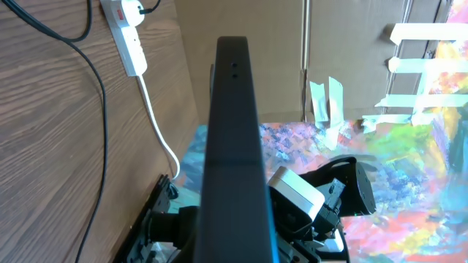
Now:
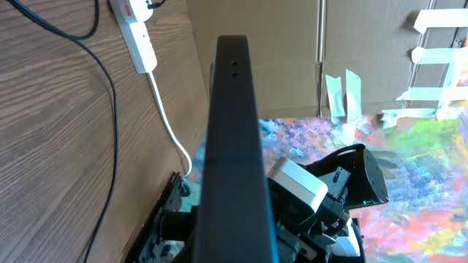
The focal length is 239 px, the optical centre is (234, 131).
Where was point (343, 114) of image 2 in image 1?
[326, 119]
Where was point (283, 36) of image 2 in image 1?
[269, 44]
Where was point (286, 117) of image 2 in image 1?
[272, 121]
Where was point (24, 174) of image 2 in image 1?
[15, 173]
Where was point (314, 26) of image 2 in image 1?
[299, 35]
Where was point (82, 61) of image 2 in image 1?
[75, 63]
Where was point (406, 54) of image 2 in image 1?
[384, 63]
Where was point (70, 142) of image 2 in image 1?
[61, 142]
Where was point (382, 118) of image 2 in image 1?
[363, 123]
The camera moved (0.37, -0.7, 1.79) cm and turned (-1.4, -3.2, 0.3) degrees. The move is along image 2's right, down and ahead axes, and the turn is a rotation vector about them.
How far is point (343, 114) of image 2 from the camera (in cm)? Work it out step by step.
Match in image 1: (326, 119)
Lens distortion: small
Without the rotation = (326, 119) rotated by (1.4, 3.2, -0.3) degrees = (342, 112)
Disparity in y = 112 − 114 = -2 px, too small to triangulate
Depth ≈ 92.0 cm
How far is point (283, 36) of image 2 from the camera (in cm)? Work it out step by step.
Match in image 1: (269, 44)
Lens distortion: small
Without the rotation = (269, 44) rotated by (1.4, 3.2, -0.3) degrees = (283, 36)
Disparity in x = 283 − 283 = 0 px, too small to triangulate
Depth ≈ 80.2 cm
